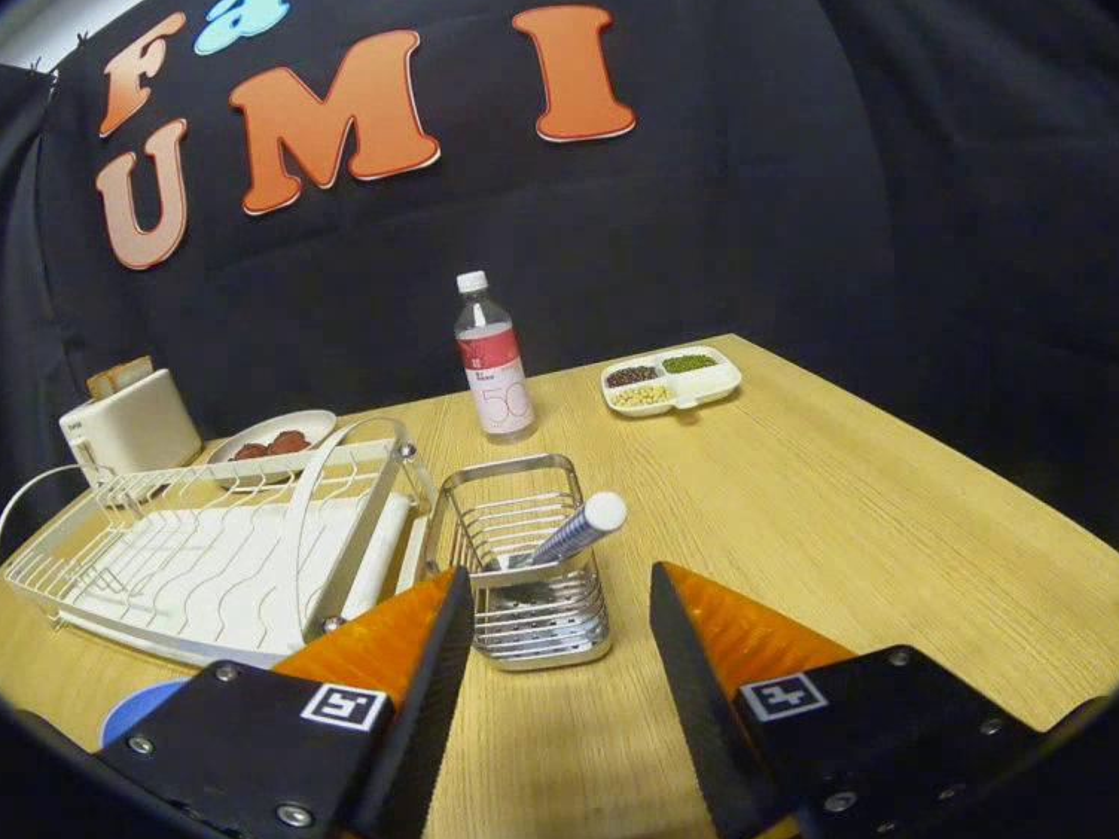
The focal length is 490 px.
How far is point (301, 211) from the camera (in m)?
0.640
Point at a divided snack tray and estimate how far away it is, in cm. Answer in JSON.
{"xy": [692, 387], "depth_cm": 49.1}
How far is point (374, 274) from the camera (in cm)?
68.0
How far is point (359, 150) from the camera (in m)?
0.617
